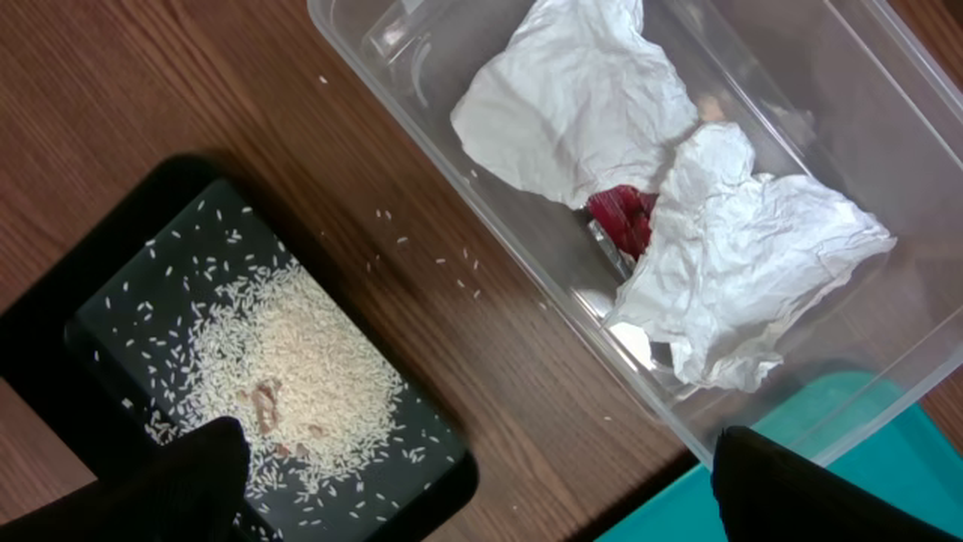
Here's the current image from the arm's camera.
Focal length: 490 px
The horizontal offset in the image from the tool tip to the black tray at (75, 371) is 0.278 m to the left.
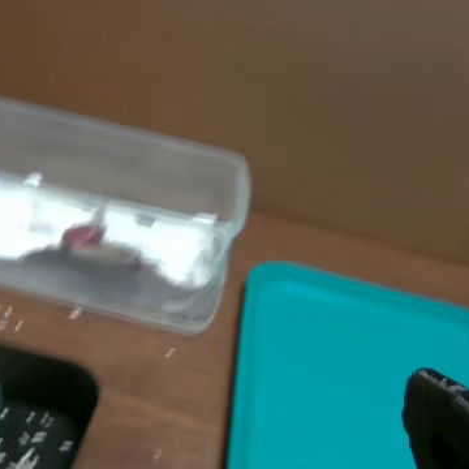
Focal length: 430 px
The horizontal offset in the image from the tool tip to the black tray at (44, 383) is 0.099 m to the left.
